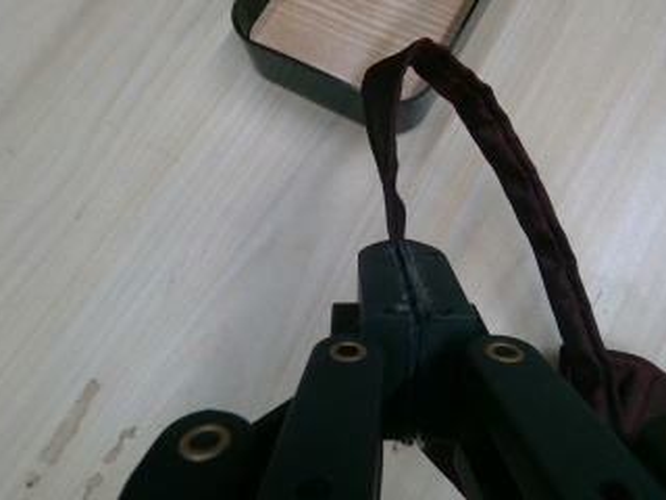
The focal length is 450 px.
What's the depth to the tray at (x=334, y=88) (cm)? Not visible? Then just say "None". 20.1
